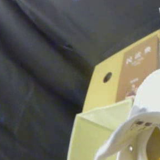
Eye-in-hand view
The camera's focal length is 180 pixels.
Query: which one is more distant the brown book near (137,67) or the surface at (95,8)
Result: the surface at (95,8)
Query: which one is more distant the surface at (82,147) or the surface at (43,59)
Result: the surface at (43,59)
Query: which one is more distant the surface at (74,142) or the surface at (104,26)
Result: the surface at (104,26)
Query: What's the z-distance of the surface at (72,118) from the camera? Give it in inches.
Result: approximately 38.4 inches
